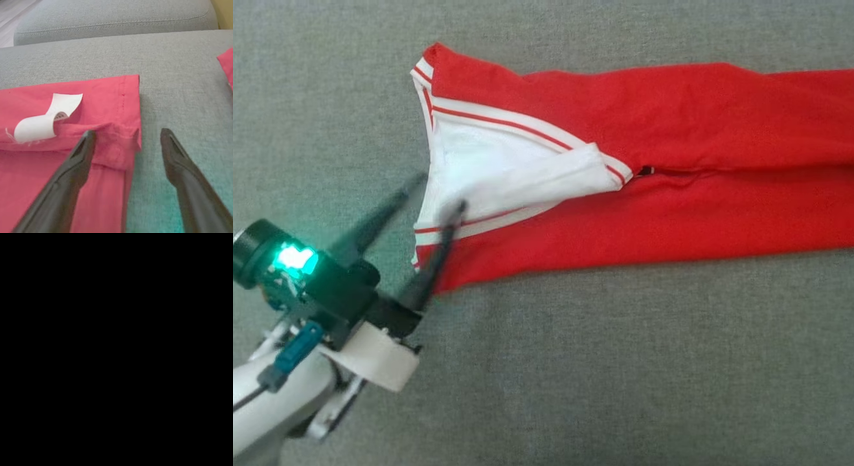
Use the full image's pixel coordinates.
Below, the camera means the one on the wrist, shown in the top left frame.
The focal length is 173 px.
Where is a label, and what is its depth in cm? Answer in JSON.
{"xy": [48, 121], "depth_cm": 11.0}
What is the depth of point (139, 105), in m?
0.126
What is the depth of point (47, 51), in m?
0.253
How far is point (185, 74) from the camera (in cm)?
17.4
